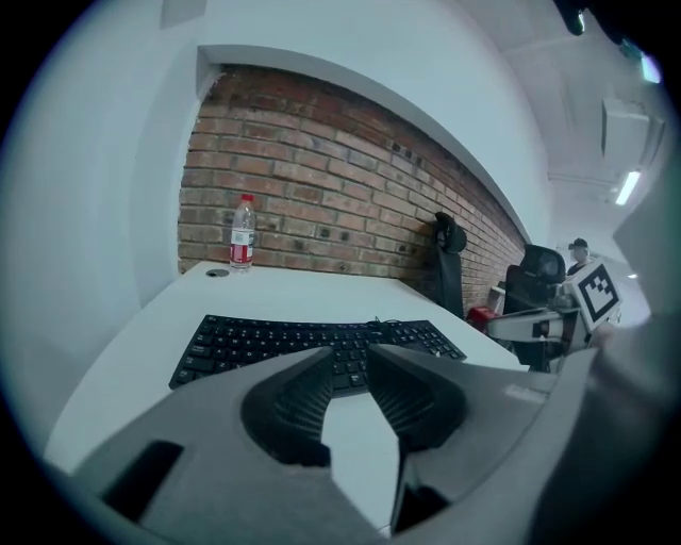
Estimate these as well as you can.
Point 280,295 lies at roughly 0.364 m from the camera.
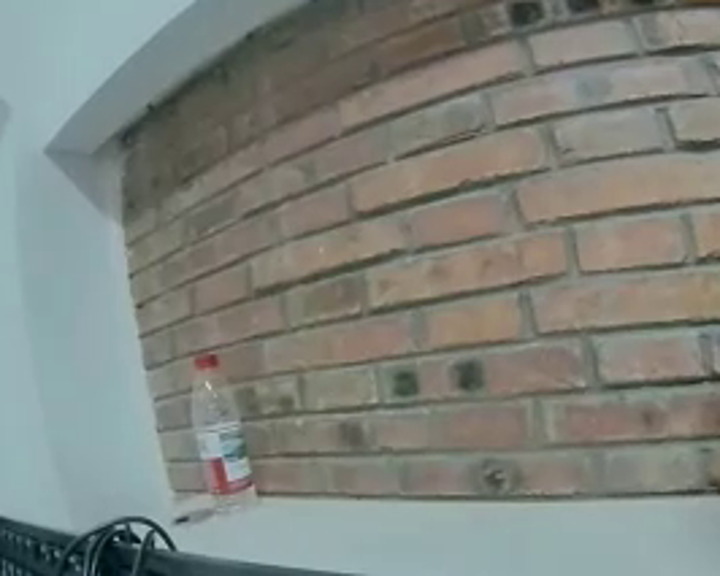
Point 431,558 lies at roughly 0.293 m from the camera.
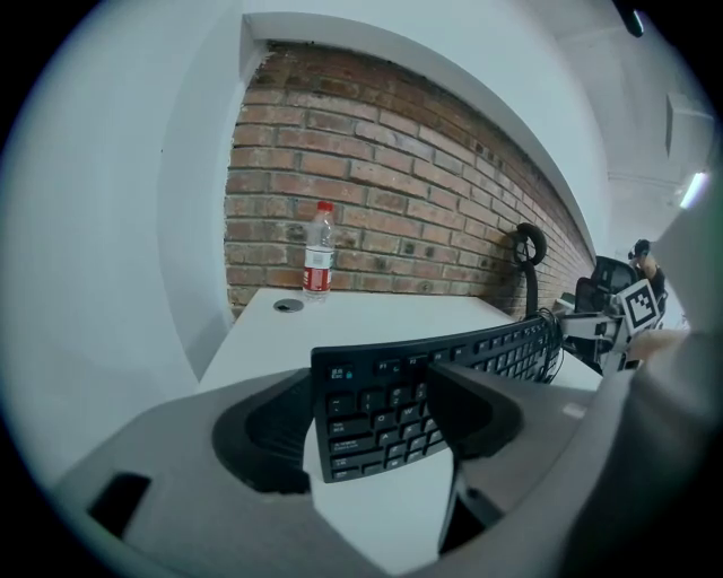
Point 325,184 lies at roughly 0.371 m from the camera.
